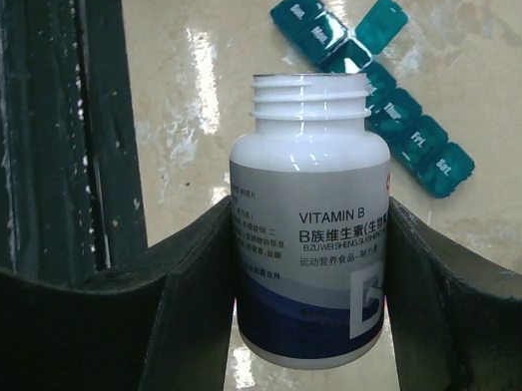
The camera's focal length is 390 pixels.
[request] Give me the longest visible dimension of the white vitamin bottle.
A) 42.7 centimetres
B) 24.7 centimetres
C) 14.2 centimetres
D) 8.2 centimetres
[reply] D)
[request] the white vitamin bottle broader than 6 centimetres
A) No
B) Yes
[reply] A)
